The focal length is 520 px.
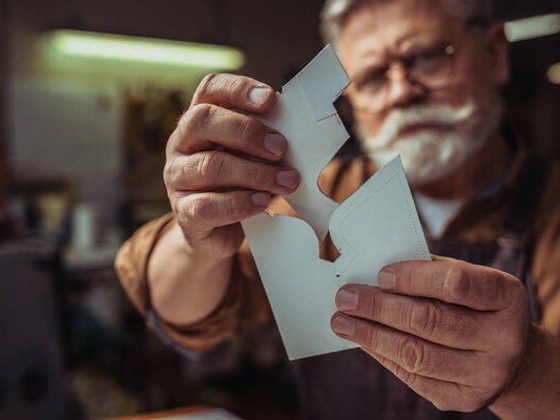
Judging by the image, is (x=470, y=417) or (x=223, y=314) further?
(x=223, y=314)

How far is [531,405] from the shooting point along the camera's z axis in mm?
469

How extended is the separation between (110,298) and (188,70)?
148 centimetres

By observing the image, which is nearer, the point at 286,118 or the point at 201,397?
the point at 286,118

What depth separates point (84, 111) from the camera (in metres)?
2.91

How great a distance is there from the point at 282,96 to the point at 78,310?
90.9 inches

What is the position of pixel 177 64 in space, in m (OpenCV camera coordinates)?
(-0.61, -0.86, 3.08)

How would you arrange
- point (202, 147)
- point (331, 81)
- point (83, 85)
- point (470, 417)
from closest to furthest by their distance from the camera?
1. point (331, 81)
2. point (202, 147)
3. point (470, 417)
4. point (83, 85)

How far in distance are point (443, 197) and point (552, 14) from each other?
2.81m

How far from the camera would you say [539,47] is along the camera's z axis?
11.4 ft

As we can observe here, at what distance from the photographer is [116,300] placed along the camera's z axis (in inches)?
98.2

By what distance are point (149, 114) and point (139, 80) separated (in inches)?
8.1

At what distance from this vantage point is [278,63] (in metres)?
3.28

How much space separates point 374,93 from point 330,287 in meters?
0.30

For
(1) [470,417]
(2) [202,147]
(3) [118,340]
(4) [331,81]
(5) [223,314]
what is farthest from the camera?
(3) [118,340]

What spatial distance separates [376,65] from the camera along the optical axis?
1.99ft

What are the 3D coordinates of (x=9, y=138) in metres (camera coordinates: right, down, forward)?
(-1.37, -0.37, 2.68)

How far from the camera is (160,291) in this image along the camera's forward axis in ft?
2.46

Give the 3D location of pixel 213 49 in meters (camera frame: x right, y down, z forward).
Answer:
(-0.32, -0.78, 2.53)

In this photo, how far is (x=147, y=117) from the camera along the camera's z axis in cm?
306

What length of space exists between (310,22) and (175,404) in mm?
1941

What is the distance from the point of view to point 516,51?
126 inches

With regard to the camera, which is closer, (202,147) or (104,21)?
(202,147)
